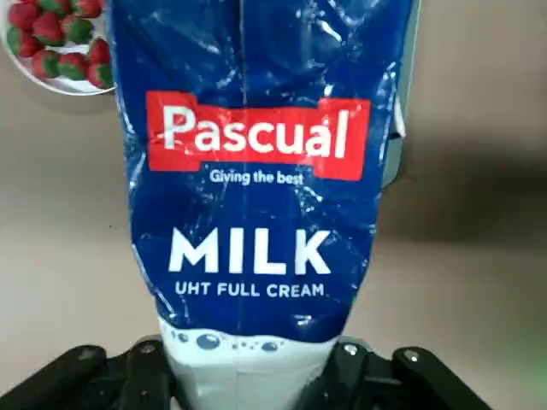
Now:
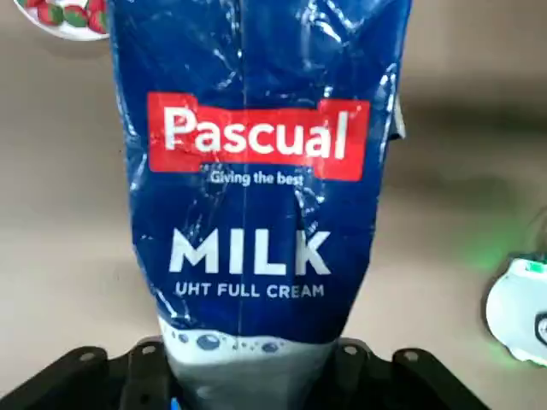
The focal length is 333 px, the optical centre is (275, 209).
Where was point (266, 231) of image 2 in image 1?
moved
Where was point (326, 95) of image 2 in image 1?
moved
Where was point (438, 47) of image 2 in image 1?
[525, 117]
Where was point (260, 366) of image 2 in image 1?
moved
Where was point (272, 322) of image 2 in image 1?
moved
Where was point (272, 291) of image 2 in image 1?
moved
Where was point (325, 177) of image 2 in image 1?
moved
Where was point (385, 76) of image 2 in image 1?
moved
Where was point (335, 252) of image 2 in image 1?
moved
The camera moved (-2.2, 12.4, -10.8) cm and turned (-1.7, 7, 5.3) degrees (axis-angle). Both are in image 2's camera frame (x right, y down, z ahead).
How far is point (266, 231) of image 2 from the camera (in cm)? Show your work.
Same point in image 1: it moved, so can't triangulate
Depth by eye ≈ 7.8 cm
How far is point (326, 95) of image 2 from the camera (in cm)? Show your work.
Same point in image 1: it moved, so can't triangulate
Depth by eye ≈ 7.2 cm
